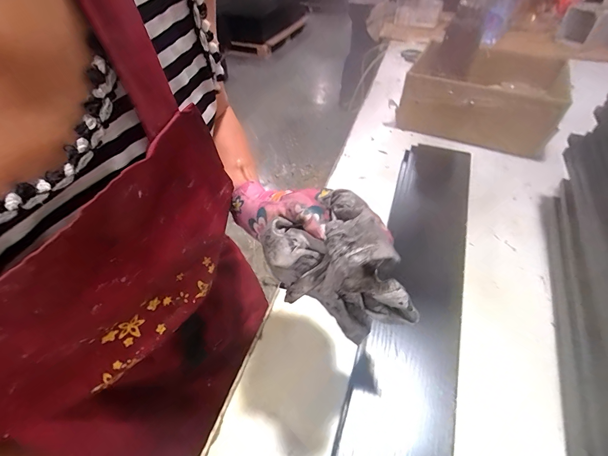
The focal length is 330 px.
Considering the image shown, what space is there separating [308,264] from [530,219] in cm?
49.0

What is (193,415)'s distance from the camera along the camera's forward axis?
513mm

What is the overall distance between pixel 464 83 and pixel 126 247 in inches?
27.52

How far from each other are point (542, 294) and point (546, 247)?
7.3 centimetres

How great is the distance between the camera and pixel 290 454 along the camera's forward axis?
1.086ft

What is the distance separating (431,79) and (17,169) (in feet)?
2.42

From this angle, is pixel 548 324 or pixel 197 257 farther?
pixel 548 324

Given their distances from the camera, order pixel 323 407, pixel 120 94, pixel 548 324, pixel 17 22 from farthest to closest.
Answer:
pixel 548 324
pixel 323 407
pixel 120 94
pixel 17 22

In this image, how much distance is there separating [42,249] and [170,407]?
42.0cm

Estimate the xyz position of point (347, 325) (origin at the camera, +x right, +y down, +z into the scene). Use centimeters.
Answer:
(3.7, 8.4, 28.4)

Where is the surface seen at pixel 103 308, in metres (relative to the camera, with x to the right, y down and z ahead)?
(-0.147, 0.059, 0.242)

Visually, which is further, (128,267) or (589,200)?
(589,200)

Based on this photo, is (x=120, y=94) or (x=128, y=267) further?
(x=128, y=267)

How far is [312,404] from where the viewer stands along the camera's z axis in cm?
36.8

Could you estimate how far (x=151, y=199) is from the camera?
0.24 meters

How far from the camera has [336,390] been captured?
1.238 ft

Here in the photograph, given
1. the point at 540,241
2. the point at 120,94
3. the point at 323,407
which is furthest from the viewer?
the point at 540,241

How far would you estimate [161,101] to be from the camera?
8.48 inches

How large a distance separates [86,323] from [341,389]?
0.27 metres

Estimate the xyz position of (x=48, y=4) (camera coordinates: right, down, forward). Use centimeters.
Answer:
(-11.8, -10.4, 15.2)

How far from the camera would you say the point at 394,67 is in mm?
1114

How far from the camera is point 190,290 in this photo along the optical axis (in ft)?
1.07

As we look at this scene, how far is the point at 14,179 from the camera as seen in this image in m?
0.17
